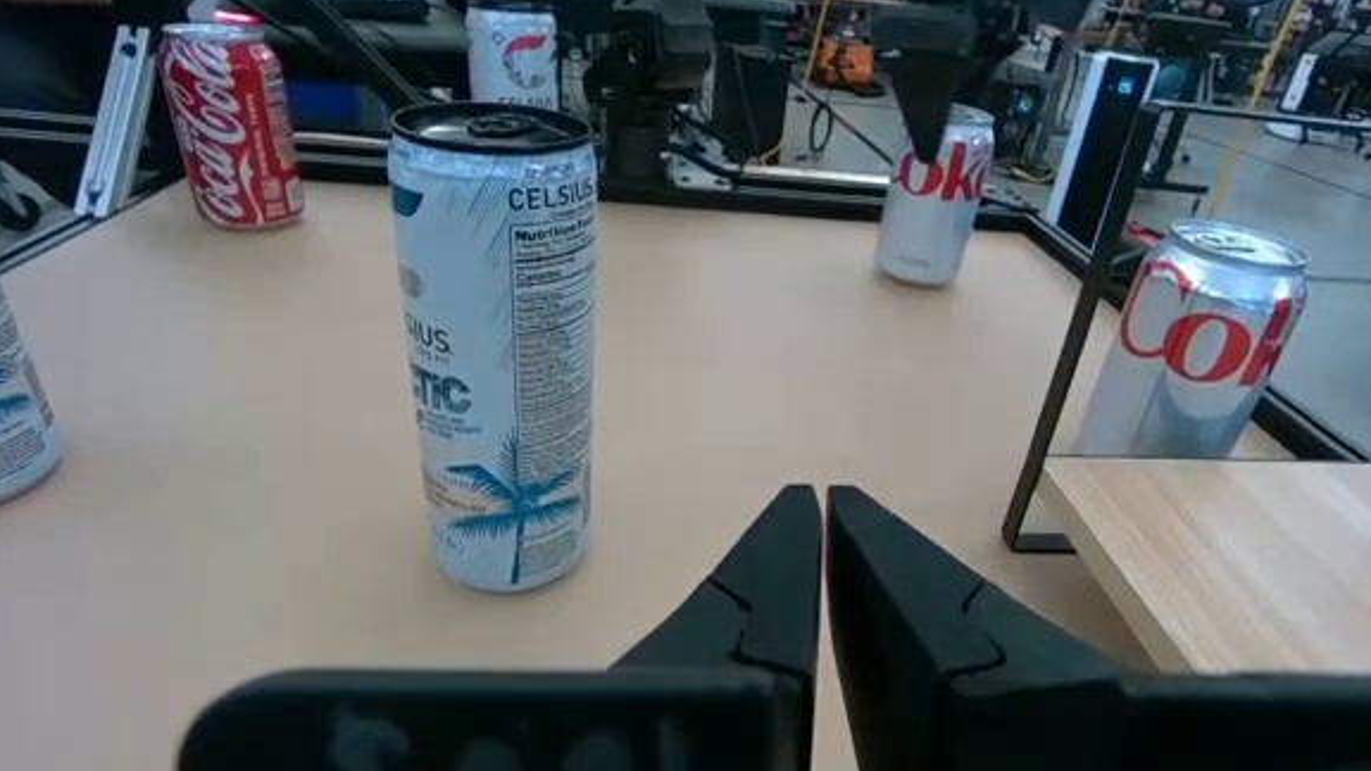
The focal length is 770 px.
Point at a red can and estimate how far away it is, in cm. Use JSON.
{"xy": [220, 65], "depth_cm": 51.0}
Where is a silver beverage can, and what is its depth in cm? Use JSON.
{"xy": [493, 165], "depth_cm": 19.8}
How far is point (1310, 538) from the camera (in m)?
0.28
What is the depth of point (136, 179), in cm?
58.3
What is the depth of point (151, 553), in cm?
27.2
